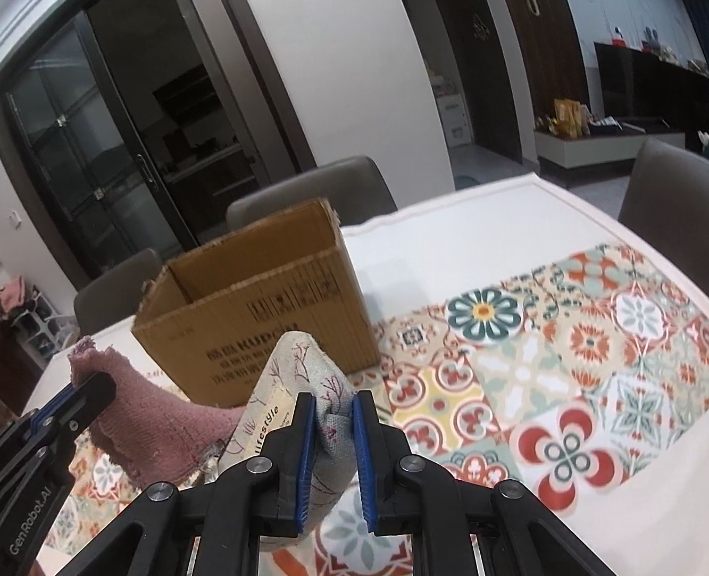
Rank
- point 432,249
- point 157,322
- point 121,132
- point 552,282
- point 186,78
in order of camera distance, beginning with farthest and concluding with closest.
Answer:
point 186,78
point 121,132
point 432,249
point 552,282
point 157,322

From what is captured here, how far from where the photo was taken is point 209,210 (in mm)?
3277

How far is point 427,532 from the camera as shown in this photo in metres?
0.05

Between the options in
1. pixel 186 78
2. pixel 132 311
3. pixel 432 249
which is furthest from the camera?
pixel 186 78

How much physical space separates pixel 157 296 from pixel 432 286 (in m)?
0.36

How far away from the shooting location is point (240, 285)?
27.1 cm

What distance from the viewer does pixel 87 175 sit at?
4.019ft

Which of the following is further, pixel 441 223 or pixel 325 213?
pixel 441 223

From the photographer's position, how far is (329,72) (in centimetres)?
113.7

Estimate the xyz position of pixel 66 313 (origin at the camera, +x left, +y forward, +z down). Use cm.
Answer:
(182.1, 148.0, 11.6)

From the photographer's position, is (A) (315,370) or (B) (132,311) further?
(B) (132,311)

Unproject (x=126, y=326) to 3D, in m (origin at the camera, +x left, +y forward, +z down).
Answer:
(0.554, 0.655, 0.083)

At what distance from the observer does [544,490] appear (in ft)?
0.63

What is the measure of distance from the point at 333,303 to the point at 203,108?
3662 millimetres

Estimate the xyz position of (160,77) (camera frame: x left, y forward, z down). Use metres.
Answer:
(1.961, 2.480, -2.283)

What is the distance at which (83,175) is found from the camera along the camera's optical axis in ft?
3.99

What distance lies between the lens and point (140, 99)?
8.354ft

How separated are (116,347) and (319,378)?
70.2 cm

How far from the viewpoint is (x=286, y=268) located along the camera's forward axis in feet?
0.88

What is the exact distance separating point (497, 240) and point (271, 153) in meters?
1.33

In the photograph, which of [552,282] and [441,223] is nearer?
[552,282]

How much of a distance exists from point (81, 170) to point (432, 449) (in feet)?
6.33
